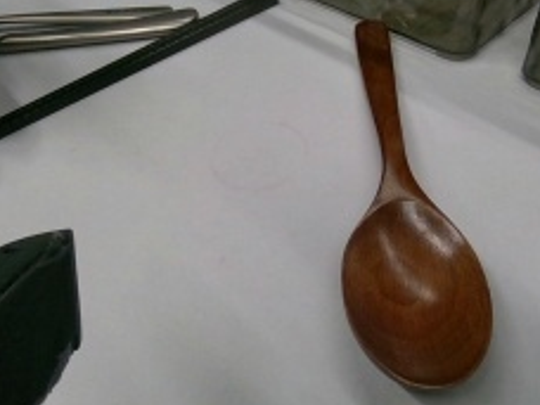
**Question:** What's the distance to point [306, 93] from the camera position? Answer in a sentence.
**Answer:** The depth of point [306, 93] is 22.6 cm.

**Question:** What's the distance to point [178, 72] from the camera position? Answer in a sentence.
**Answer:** The depth of point [178, 72] is 25.1 cm.

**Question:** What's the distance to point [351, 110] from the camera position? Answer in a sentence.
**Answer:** The depth of point [351, 110] is 21.5 cm.

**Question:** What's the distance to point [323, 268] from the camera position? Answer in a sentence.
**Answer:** The depth of point [323, 268] is 16.6 cm.

